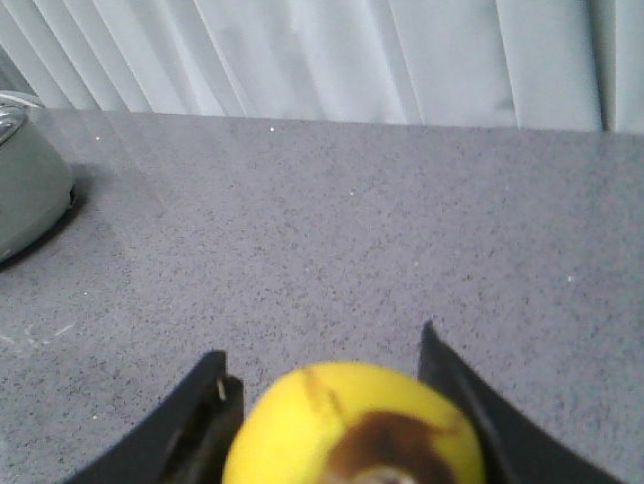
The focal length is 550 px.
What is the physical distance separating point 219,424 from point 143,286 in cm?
54.5

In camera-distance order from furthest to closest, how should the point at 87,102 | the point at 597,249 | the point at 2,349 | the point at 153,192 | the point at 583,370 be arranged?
the point at 87,102
the point at 153,192
the point at 2,349
the point at 597,249
the point at 583,370

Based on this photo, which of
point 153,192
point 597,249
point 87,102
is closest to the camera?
point 597,249

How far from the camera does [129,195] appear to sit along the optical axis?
78.0cm

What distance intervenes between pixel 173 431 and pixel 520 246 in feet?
1.425

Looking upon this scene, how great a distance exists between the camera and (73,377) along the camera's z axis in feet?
1.719

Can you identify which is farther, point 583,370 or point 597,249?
point 597,249

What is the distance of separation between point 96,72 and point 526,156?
31.82 inches

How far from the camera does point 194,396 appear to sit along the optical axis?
89mm

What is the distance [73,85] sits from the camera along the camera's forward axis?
1114mm

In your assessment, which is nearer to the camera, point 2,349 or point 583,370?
point 583,370

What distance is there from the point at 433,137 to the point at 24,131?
528 millimetres

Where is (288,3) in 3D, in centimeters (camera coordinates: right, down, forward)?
(-4.0, -28.1, 65.6)

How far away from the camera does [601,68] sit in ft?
1.665

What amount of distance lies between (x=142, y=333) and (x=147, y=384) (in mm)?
68

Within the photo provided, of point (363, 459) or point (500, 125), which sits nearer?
point (363, 459)

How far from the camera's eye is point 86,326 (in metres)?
0.578

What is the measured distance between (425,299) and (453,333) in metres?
0.044

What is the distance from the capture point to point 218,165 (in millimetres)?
762

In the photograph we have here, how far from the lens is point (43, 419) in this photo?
0.494 metres

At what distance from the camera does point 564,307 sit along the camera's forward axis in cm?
41.1

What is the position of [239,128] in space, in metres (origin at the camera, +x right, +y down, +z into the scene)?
(-0.123, -0.171, 0.830)

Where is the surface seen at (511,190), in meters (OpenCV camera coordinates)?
(0.179, -0.049, 0.529)
